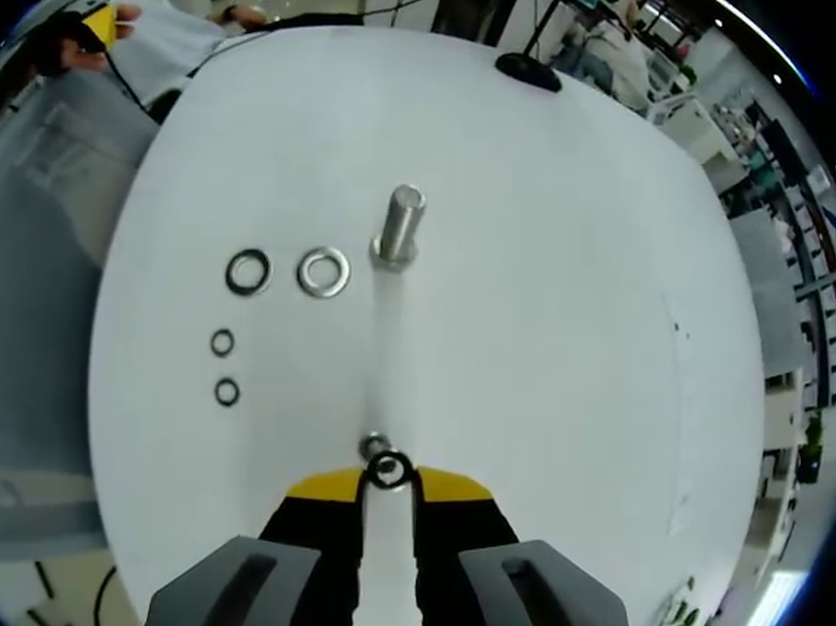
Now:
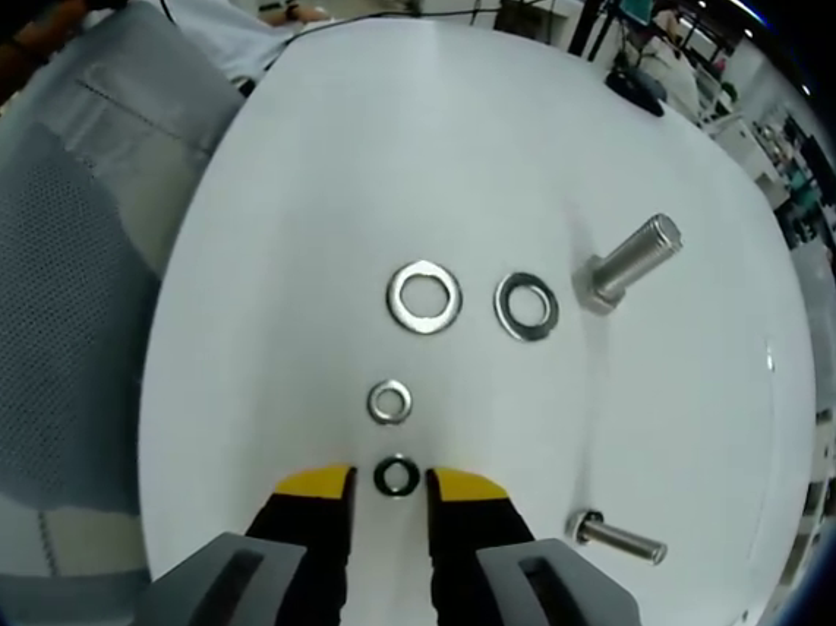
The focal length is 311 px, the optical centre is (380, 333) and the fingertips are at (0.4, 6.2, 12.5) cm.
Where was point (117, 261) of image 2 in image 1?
[69, 264]
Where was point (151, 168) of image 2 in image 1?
[96, 184]
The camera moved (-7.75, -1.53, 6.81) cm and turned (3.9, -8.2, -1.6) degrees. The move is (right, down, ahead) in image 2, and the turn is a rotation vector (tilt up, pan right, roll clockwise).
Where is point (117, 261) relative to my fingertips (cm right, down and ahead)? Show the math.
Same point in image 1: (69, 264)
Lens distortion: too large to triangulate
Depth ~ 14.0 cm
Right of the camera ~ -16.6 cm
Down from the camera ~ -4.6 cm
From the fingertips = (right, down, depth) - fingertips = (-16.6, -4.6, 14.0) - (0.4, 6.2, 12.5) = (-17.0, -10.8, 1.5) cm
If I closed now, would that point be between the fingertips? no
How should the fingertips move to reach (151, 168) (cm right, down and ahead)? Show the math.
Same point in image 1: (96, 184)
Lens distortion: too large to triangulate
Depth ~ 16.1 cm
Right of the camera ~ -17.2 cm
Down from the camera ~ -12.4 cm
From the fingertips = (right, down, depth) - fingertips = (-17.2, -12.4, 16.1) - (0.4, 6.2, 12.5) = (-17.6, -18.6, 3.6) cm
If I closed now, would that point be between the fingertips? no
